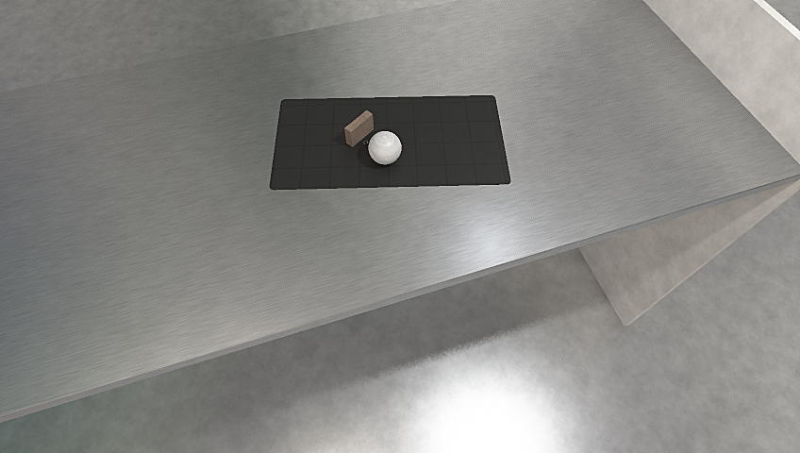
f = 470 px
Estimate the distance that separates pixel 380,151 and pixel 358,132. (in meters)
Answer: 0.090 m.
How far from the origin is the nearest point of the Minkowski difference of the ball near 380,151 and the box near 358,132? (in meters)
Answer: 0.039 m.
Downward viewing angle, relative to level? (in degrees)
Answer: 59°.
